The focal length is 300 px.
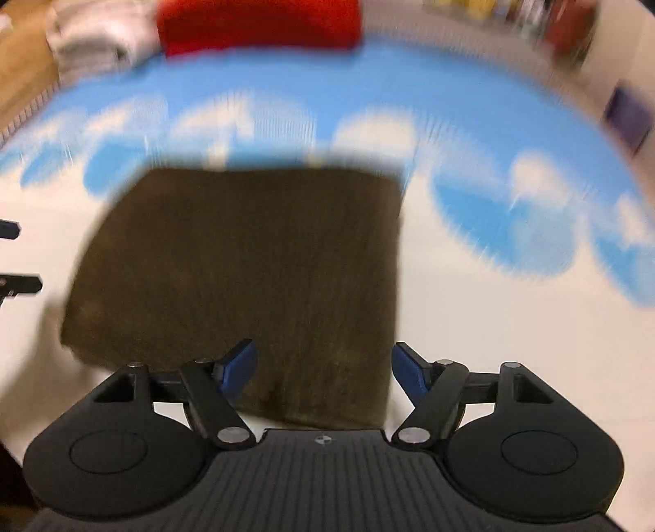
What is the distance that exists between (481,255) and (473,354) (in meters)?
0.136

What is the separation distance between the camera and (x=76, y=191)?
0.393m

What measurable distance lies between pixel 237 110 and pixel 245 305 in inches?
17.64

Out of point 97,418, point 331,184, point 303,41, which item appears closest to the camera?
point 97,418

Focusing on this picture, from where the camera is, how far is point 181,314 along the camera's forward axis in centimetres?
23.0

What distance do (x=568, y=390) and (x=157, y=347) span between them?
43.4cm

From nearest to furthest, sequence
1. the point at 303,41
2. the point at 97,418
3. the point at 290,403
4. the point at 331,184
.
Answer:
the point at 97,418, the point at 290,403, the point at 331,184, the point at 303,41

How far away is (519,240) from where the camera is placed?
0.373 m

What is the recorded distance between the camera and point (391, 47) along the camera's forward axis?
746 millimetres

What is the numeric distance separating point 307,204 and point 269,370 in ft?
0.527

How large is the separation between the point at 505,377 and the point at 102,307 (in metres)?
0.299

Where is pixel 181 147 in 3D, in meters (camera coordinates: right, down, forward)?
(-0.252, -0.221, 0.448)

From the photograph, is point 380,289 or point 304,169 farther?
point 304,169

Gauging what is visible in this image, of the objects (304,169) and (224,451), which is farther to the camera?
(304,169)

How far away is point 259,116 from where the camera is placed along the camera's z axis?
49.7 centimetres

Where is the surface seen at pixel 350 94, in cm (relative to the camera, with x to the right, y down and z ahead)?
(4.8, -37.7, 55.3)

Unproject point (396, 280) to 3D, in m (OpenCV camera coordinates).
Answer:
(0.062, 0.005, 0.270)

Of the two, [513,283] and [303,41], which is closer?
[513,283]

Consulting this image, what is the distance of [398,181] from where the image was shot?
0.321 metres

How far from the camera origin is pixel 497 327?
300 millimetres

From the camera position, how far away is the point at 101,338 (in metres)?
0.210

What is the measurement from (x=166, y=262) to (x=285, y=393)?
0.159m

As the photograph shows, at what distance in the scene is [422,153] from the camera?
1.507 feet
